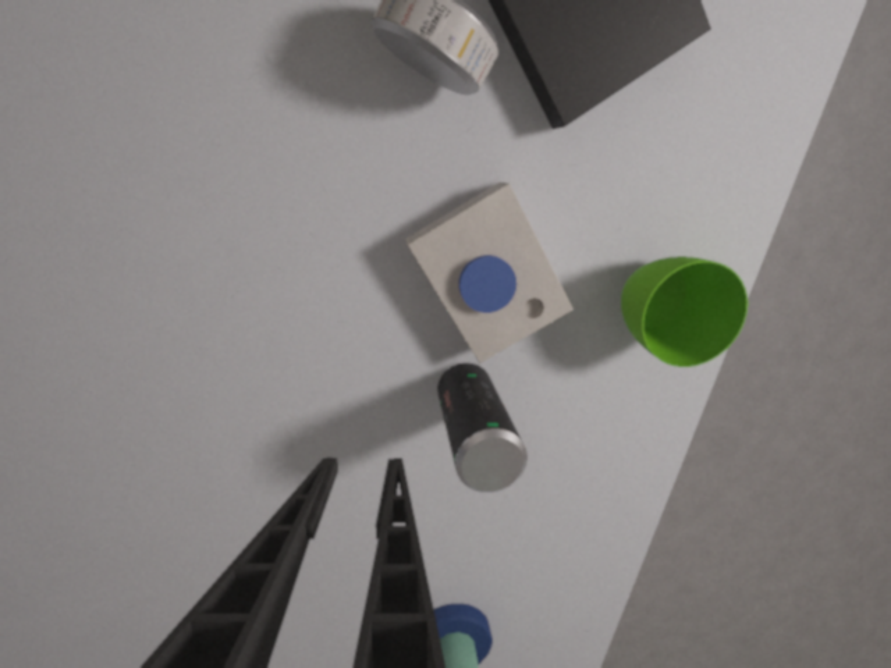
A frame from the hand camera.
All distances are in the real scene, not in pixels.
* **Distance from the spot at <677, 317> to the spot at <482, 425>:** 10in
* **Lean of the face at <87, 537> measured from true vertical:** 90 deg
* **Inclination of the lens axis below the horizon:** 70 deg
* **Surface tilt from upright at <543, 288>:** 90 deg
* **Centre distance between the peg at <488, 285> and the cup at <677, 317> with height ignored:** 7in
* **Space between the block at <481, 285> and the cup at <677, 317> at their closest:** 2in
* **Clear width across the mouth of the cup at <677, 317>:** 3in
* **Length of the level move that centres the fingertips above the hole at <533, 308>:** 5in
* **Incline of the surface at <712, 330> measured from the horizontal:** 83 deg
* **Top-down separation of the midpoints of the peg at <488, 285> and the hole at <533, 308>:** 2in
